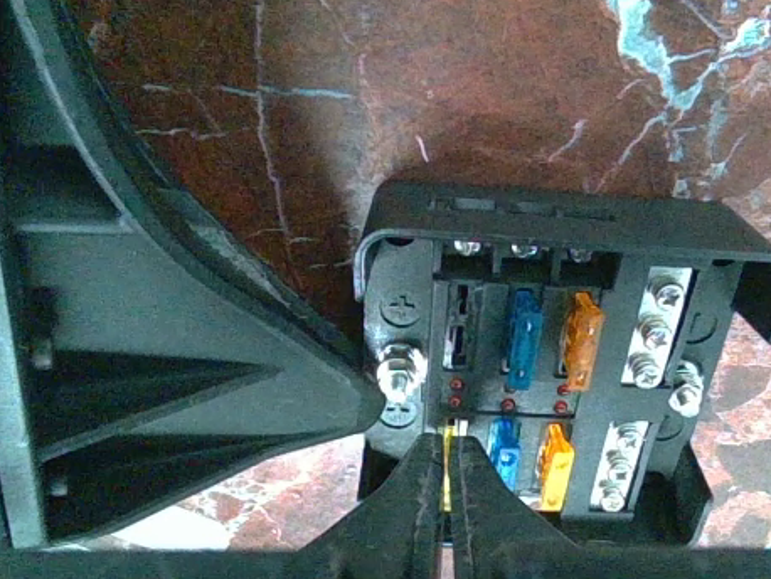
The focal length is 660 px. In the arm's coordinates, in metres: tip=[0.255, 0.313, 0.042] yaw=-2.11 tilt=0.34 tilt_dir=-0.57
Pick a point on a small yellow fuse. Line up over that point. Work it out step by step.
Small yellow fuse: at (445, 462)
Spot straight below the gripper: (428, 422)
Gap right in the image ≈ 0.004 m
Gap up in the image ≈ 0.011 m, after correcting for the viewing angle (in raw pixels, the point is below the landing spot)
Image right, in the arm's axes = (cos(yaw), sin(yaw)) = (cos(-2.11), sin(-2.11)) = (-0.513, -0.858)
Image up, in the arm's axes = (-sin(yaw), cos(yaw)) = (0.858, -0.513)
Move = gap right × image right + gap up × image up = 0.004 × (-0.513, -0.858) + 0.011 × (0.858, -0.513) = (0.007, -0.009) m
Goal = tip + move = (0.255, 0.313) + (0.007, -0.009) = (0.262, 0.304) m
Distance to move = √(0.007² + (-0.009)²) = 0.011 m
Lined up before moving (within 0.02 m)? 0.011 < 0.02, so yes
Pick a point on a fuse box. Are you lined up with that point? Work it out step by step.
Fuse box: at (558, 367)
Spot straight below the gripper: (428, 422)
Gap right in the image ≈ 0.028 m
Gap up in the image ≈ 0.015 m
Image right, in the arm's axes = (cos(yaw), sin(yaw)) = (cos(-2.11), sin(-2.11)) = (-0.513, -0.858)
Image up, in the arm's axes = (-sin(yaw), cos(yaw)) = (0.858, -0.513)
Move = gap right × image right + gap up × image up = 0.028 × (-0.513, -0.858) + 0.015 × (0.858, -0.513) = (-0.001, -0.032) m
Goal = tip + move = (0.255, 0.313) + (-0.001, -0.032) = (0.254, 0.281) m
Distance to move = √((-0.001)² + (-0.032)²) = 0.032 m
Lined up (within 0.02 m)? 0.032 ≥ 0.02, so no
